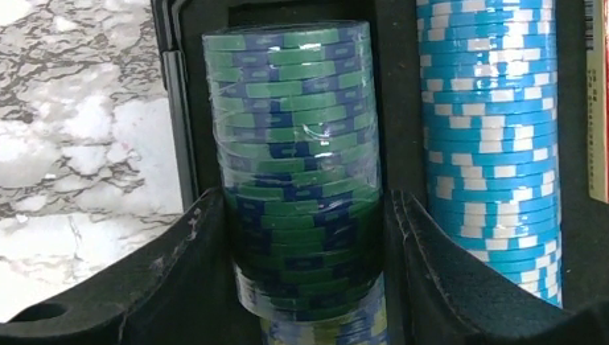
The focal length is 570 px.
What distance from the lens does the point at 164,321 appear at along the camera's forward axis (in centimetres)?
7.1

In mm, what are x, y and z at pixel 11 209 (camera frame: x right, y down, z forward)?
(-100, 12, 203)

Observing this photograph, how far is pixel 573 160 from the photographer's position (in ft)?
0.549

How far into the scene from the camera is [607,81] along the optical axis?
15.6 centimetres

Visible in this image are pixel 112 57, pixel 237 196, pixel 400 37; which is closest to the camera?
pixel 237 196

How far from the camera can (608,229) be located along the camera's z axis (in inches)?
6.87

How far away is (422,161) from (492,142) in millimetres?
22

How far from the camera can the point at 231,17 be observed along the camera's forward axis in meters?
0.151

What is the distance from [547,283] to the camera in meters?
0.159

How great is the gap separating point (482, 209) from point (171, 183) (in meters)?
0.110

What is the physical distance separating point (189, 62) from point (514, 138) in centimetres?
8.7

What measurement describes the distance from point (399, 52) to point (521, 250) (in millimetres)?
63

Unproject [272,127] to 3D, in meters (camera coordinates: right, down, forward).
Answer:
(-0.007, -0.010, 0.122)

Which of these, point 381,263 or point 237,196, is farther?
point 237,196

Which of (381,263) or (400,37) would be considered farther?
(400,37)

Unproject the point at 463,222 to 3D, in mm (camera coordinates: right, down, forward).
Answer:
(44, 14, 156)

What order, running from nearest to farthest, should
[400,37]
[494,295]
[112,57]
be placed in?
[494,295], [400,37], [112,57]

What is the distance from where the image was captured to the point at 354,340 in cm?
14.9

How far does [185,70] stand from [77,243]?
92mm

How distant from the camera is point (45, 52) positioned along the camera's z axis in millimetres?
193

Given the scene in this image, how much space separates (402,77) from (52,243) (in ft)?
0.447

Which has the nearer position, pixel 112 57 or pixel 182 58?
pixel 182 58

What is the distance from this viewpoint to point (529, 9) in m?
0.140
